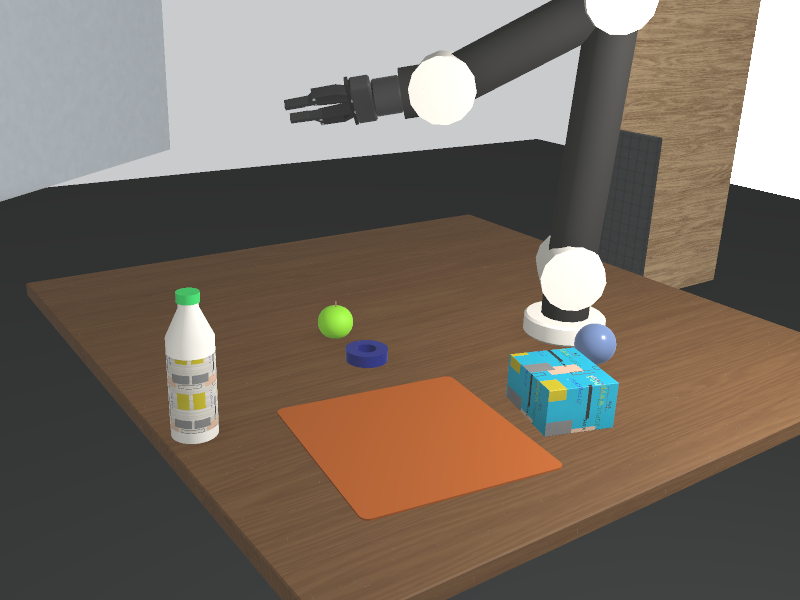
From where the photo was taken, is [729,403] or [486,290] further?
[486,290]

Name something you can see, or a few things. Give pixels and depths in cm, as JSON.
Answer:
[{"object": "ball", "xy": [595, 342], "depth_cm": 136.3}, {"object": "bottle", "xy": [191, 372], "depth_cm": 108.5}]

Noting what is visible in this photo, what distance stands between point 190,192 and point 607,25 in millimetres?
4116

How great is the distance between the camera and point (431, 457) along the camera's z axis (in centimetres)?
110.4

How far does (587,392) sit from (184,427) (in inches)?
21.10

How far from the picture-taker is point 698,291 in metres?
3.73

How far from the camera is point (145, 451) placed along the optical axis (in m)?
2.33

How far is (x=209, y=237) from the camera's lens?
424.4 centimetres

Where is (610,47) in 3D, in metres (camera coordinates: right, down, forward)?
(0.322, -0.386, 1.317)

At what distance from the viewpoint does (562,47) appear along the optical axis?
52.78 inches

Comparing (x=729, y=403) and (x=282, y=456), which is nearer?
(x=282, y=456)

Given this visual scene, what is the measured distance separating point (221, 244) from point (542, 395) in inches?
125.20

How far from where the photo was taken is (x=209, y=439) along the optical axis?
44.49 inches

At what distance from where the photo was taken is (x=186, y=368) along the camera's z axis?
1.08 metres

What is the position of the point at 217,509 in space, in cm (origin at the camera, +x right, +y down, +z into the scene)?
(-21.1, 24.2, 99.7)

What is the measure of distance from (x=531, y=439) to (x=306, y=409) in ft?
1.03

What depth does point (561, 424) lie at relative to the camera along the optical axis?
117.1cm

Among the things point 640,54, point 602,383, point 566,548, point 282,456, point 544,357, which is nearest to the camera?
point 282,456
